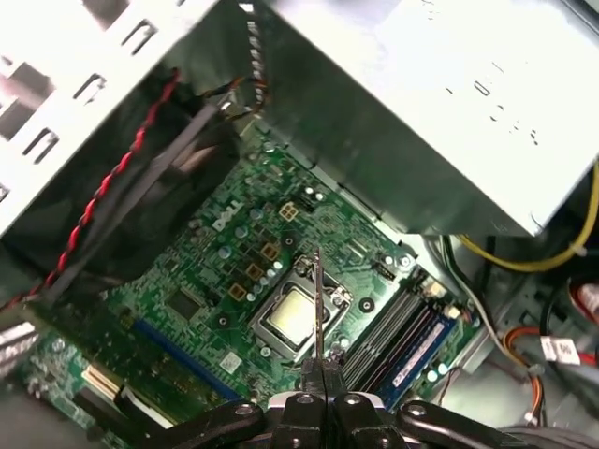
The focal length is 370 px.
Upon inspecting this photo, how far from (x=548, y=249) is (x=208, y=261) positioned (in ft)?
0.879

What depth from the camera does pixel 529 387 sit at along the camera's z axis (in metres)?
0.297

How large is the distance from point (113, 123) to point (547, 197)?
15.6cm

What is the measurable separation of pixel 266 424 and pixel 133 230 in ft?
0.318

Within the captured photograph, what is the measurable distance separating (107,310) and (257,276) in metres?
0.102

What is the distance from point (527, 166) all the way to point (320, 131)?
0.350ft

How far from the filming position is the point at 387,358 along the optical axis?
27.0 centimetres

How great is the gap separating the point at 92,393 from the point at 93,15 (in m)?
0.274

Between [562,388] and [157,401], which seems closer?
[157,401]

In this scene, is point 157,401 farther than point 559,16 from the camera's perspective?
Yes

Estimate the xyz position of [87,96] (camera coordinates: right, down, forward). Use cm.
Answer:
(-6.4, -4.0, 11.1)

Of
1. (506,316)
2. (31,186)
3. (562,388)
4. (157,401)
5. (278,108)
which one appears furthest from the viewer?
(506,316)

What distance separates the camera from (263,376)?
269mm

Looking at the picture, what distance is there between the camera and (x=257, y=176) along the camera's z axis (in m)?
0.271

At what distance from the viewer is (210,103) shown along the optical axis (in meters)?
0.128

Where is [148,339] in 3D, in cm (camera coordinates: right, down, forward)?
(-10.1, 7.4, 24.9)

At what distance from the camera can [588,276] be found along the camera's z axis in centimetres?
23.7

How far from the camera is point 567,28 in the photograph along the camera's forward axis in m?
0.138

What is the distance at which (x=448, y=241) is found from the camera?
0.885ft

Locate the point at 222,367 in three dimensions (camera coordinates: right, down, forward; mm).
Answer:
(-55, 99, 267)

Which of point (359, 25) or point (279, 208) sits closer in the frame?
point (359, 25)

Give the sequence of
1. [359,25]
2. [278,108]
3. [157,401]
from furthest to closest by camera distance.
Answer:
[278,108]
[157,401]
[359,25]

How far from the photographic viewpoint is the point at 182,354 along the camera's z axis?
260 mm
